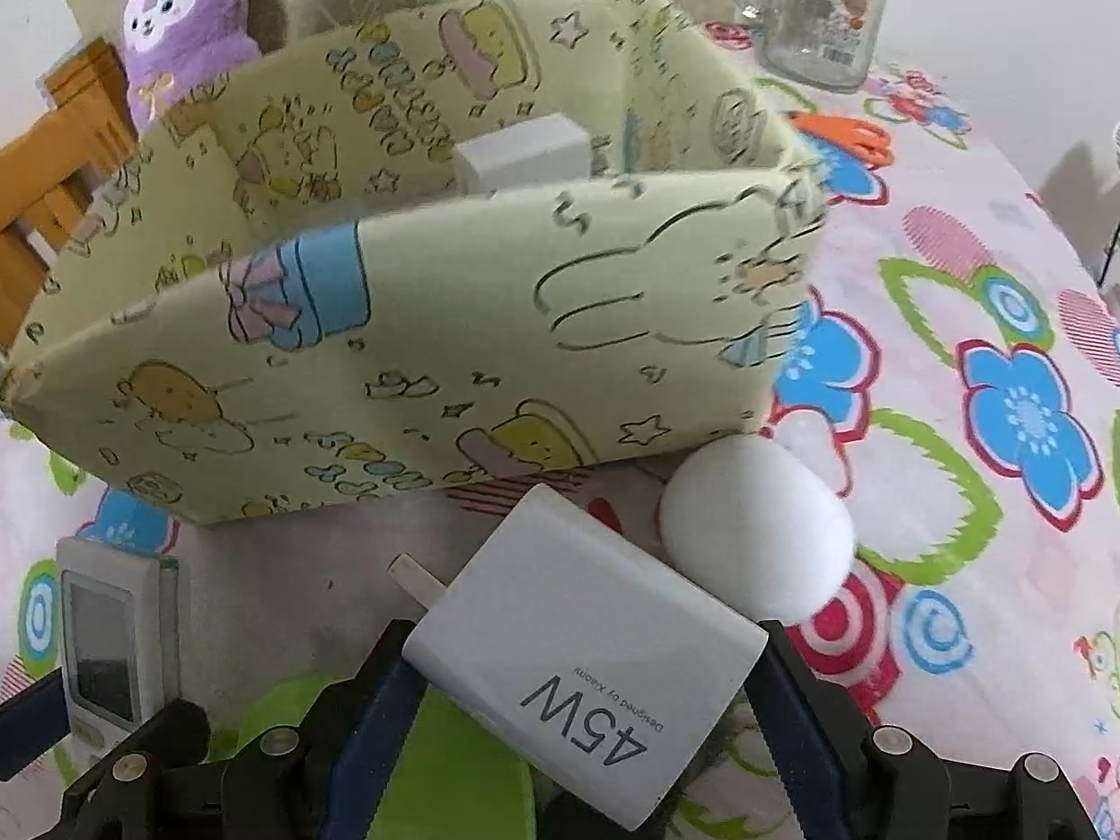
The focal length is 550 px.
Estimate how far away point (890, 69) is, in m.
0.299
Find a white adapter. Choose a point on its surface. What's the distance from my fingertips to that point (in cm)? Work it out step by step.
Where the fingertips would meet: pixel (590, 639), depth ≈ 12.9 cm
White adapter: pixel (602, 664), depth ≈ 9.5 cm
Ahead = object depth − fingertip depth = 9.5 − 12.9 = -3.4 cm
Right of the fingertips ≈ 0.2 cm
Down from the fingertips ≈ -0.5 cm
Straight-line distance = √(ahead² + right² + down²) = √((-3.4)² + 0.2² + (-0.5)²) = 3.4 cm
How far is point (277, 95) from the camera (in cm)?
15.0
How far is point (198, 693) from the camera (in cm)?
14.2
